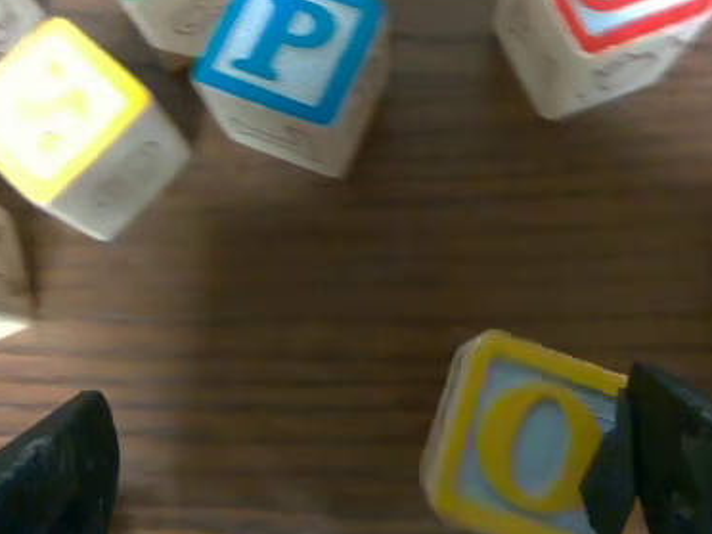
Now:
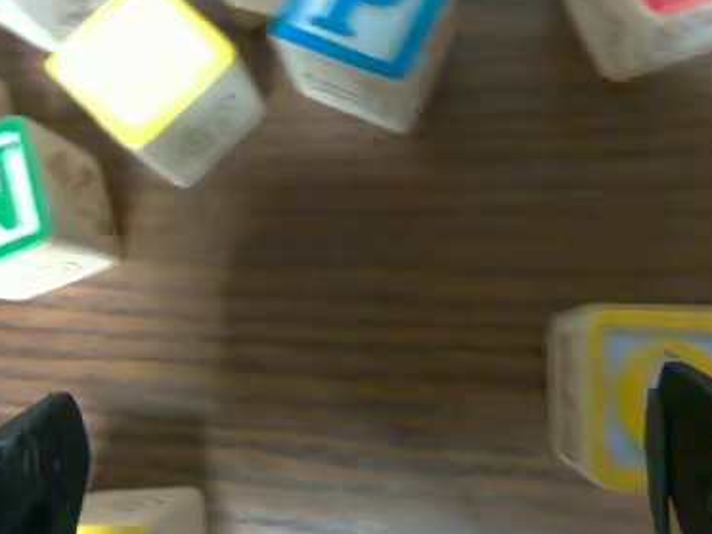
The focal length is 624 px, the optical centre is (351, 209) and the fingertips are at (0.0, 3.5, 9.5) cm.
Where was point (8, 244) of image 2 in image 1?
out of view
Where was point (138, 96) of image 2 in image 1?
[46, 147]
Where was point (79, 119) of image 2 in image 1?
out of view
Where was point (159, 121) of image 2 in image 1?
[68, 173]
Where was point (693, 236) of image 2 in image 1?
[636, 278]
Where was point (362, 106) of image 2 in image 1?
[292, 150]
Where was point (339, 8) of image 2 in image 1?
[262, 51]
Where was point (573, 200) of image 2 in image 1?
[514, 243]
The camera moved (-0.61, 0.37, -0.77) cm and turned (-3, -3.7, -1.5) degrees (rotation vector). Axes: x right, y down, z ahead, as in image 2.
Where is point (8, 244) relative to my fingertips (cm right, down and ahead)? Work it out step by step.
Same point in image 1: out of view, so can't triangulate
Estimated depth ≈ 12.4 cm
Right of the camera = (x - centre x) × depth / focal length = (8 - 351) × 12.4 / 624 = -6.8 cm
Down from the camera = (y - centre y) × depth / focal length = (244 - 209) × 12.4 / 624 = 0.7 cm
Offset = (right, down, depth) - fingertips = (-6.8, 0.7, 12.4) - (0.0, 3.5, 9.5) = (-6.8, -2.8, 2.9) cm
Between the fingers? no
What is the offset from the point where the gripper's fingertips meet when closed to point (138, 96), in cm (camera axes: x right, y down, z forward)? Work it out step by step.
Same point in image 1: (46, 147)
Lens distortion: small
With the camera's turn undone = (46, 147) rotated by (3, 3.7, 1.5) degrees = (95, 109)
Shift in x = 95 - 138 = -43 px
Pixels from centre = 95 - 351 = -256 px
Depth = (focal length × move right - pixels from centre × move ahead) / shift = (624 × (-0.61) - (-256) × (-0.77)) / (-43) = (-380.64 - 197.12) / (-43) = -577.76 / (-43) = 13.4 cm
Right of the camera = (x - centre x) × depth / focal length = (138 - 351) × 13.4 / 624 = -4.6 cm
Down from the camera = (y - centre y) × depth / focal length = (96 - 209) × 13.4 / 624 = -2.4 cm
Offset = (right, down, depth) - fingertips = (-4.6, -2.4, 13.4) - (0.0, 3.5, 9.5) = (-4.6, -5.9, 3.9) cm
Between the fingers? no
